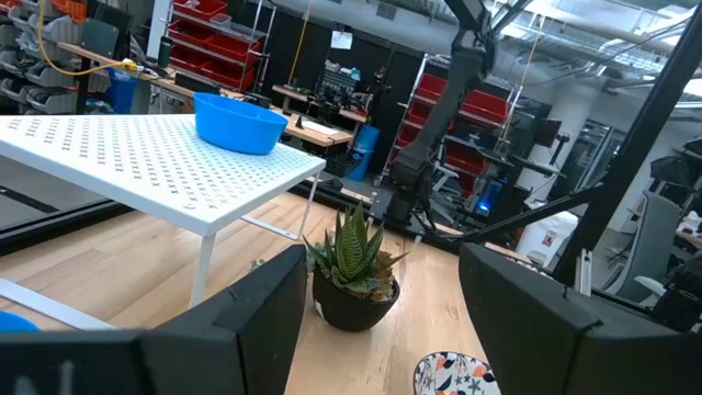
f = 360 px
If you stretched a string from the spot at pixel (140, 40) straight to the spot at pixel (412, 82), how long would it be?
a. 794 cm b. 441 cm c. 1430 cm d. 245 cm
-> d
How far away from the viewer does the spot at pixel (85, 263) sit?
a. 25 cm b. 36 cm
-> b
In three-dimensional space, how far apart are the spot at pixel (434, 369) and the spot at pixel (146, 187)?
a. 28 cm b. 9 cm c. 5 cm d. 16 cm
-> a
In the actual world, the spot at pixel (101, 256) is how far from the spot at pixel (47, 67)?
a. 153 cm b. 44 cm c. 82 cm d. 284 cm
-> d
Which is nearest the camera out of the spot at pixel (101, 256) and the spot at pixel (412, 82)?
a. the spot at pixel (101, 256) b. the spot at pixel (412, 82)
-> a
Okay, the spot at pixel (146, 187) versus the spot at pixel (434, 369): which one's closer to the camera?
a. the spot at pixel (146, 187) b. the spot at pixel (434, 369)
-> a
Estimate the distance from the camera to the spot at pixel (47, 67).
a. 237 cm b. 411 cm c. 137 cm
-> a
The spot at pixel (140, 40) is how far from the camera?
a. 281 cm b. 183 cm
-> a
